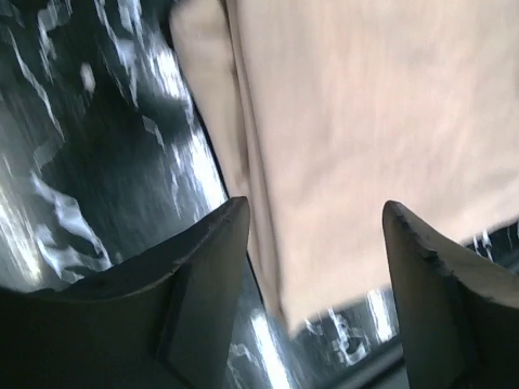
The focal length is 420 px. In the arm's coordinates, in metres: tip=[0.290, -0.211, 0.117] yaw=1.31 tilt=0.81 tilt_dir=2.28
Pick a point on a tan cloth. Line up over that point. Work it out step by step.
Tan cloth: at (380, 81)
Going straight down, the gripper lands at: (226, 156)
Error right in the picture ≈ 0.091 m
Error up in the picture ≈ 0.040 m
Picture right, in the arm's axes = (cos(yaw), sin(yaw)) = (cos(1.31), sin(1.31)) = (0.258, 0.966)
Picture up, in the arm's axes = (-sin(yaw), cos(yaw)) = (-0.966, 0.258)
Move = error right * picture right + error up * picture up = 0.091 * (0.258, 0.966) + 0.040 * (-0.966, 0.258) = (-0.015, 0.098) m
Target = tip + move = (0.290, -0.211) + (-0.015, 0.098) = (0.275, -0.113) m
Length of the move = sqrt((-0.015)^2 + 0.098^2) = 0.099 m
Lined up before moving (within 0.02 m)? 0.099 >= 0.02, so no
